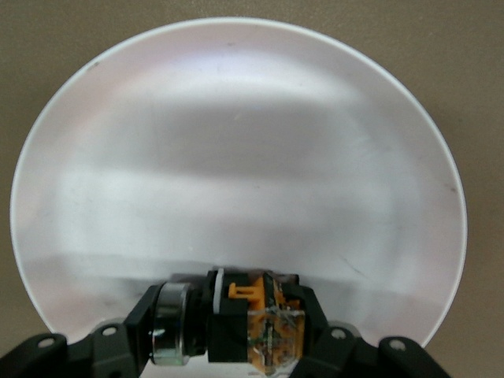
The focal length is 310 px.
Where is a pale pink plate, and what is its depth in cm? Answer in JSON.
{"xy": [236, 157], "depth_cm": 12.9}
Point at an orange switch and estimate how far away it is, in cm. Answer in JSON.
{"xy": [264, 326], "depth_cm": 12.1}
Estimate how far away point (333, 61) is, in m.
0.103
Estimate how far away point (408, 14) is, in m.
0.111
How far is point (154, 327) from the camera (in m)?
0.120
